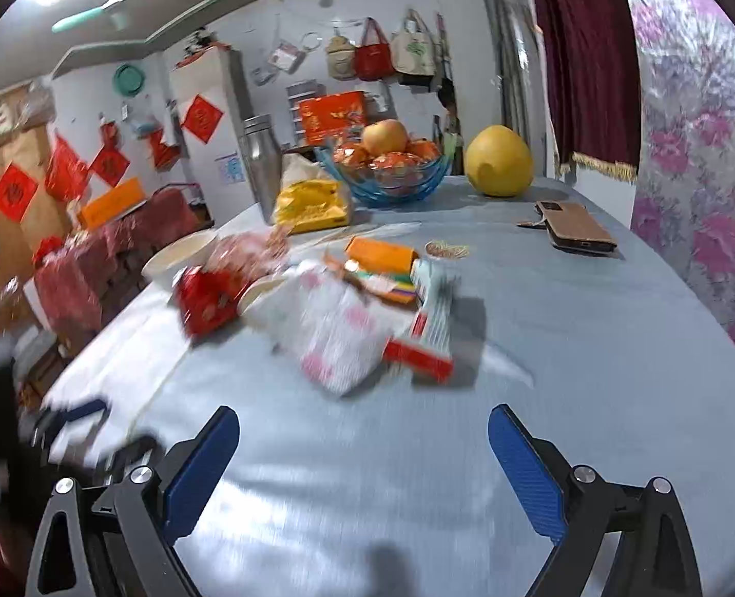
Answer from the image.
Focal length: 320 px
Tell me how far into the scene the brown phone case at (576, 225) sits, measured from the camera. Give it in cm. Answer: The brown phone case at (576, 225) sits about 35.1 centimeters away.
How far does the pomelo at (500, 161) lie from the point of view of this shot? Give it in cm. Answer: Somewhere near 48.1 centimeters.
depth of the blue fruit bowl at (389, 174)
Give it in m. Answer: 0.506 meters from the camera.
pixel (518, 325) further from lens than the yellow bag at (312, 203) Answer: No
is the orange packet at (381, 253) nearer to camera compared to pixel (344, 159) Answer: Yes
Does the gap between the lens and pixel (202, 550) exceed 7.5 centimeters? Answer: Yes
